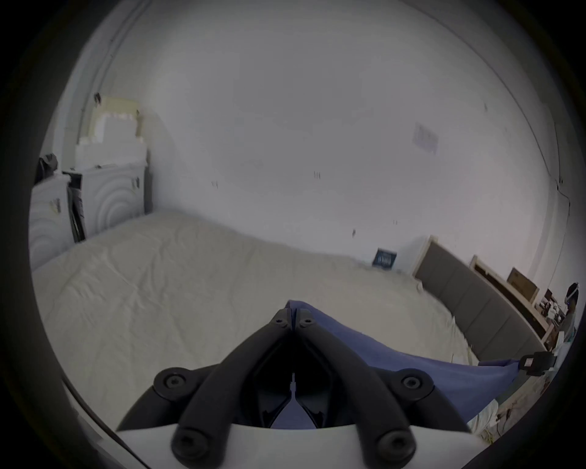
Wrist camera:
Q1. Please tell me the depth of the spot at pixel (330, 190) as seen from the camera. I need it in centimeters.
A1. roughly 102.7 cm

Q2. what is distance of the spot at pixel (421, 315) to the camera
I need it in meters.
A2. roughly 0.648 m

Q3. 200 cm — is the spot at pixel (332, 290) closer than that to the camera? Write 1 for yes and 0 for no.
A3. 1

